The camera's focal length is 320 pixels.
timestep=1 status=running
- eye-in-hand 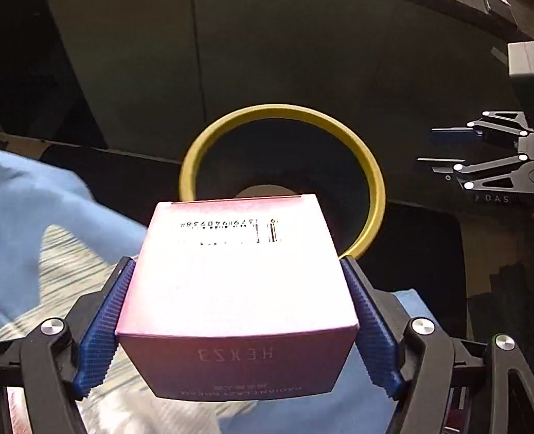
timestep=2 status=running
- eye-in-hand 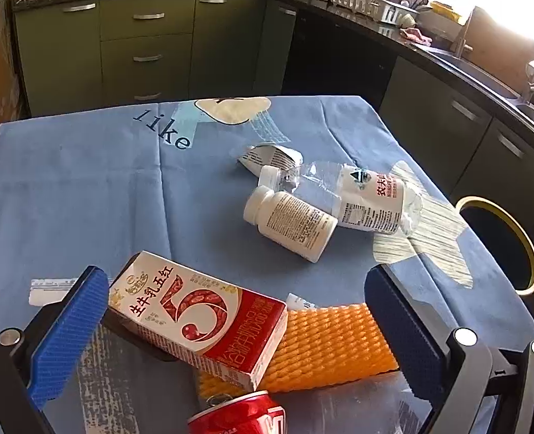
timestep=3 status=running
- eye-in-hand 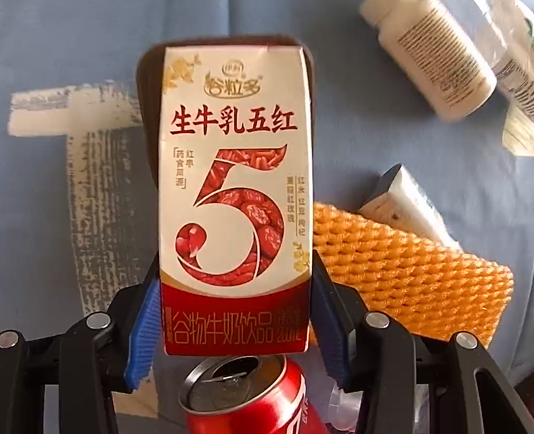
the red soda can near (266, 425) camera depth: 11 cm
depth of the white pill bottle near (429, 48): 13 cm
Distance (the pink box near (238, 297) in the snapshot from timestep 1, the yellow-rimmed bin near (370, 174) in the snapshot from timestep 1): 31 cm
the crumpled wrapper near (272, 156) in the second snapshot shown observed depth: 37 cm
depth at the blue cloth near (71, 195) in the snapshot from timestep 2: 29 cm
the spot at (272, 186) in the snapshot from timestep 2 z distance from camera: 32 cm
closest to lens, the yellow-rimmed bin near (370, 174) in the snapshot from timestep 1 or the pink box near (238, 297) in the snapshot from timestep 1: the pink box
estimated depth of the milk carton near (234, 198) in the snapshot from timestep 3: 10 cm
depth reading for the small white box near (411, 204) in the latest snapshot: 15 cm
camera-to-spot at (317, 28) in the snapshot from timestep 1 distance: 55 cm
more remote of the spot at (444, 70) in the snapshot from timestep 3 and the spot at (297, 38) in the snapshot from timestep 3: the spot at (297, 38) in the snapshot from timestep 3
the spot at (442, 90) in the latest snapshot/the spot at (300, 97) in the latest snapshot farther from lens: the spot at (442, 90) in the latest snapshot
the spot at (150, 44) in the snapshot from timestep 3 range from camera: 14 cm
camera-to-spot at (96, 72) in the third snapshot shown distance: 14 cm
